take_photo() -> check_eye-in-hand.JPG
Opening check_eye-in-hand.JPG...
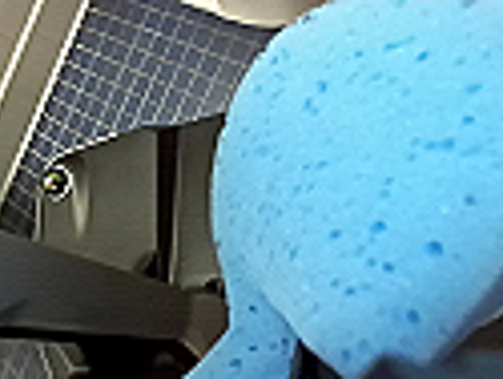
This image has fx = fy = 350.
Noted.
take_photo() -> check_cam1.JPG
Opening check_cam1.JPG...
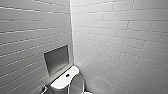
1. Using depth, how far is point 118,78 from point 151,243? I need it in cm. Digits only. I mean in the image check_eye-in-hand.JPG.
53.6
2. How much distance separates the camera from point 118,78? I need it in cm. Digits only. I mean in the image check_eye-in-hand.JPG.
86.7
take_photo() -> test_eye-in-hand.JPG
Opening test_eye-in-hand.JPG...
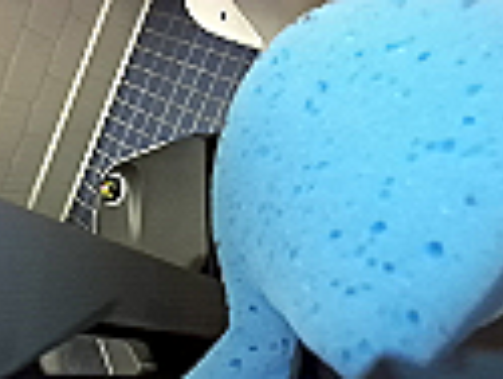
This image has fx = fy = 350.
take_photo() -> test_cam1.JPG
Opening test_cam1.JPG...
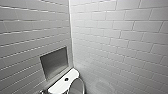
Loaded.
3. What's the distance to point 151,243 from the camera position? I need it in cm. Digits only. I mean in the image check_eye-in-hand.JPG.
49.3
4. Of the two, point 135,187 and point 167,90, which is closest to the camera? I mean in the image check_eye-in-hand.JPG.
point 135,187
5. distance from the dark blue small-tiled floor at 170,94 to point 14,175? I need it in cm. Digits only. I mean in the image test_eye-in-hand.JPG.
45.0
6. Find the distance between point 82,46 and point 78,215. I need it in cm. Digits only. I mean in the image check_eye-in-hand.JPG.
56.6
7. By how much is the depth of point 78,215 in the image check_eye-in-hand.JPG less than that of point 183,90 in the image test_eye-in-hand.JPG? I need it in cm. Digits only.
30.1
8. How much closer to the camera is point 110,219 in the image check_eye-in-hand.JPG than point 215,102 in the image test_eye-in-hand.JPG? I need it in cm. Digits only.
27.8
